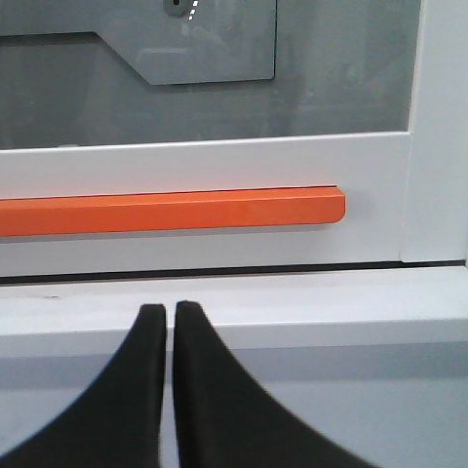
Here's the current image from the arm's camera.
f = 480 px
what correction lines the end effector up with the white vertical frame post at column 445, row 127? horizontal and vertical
19.7 cm to the right, 0.9 cm up.

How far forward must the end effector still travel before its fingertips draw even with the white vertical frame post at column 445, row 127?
Approx. 24.2 cm.

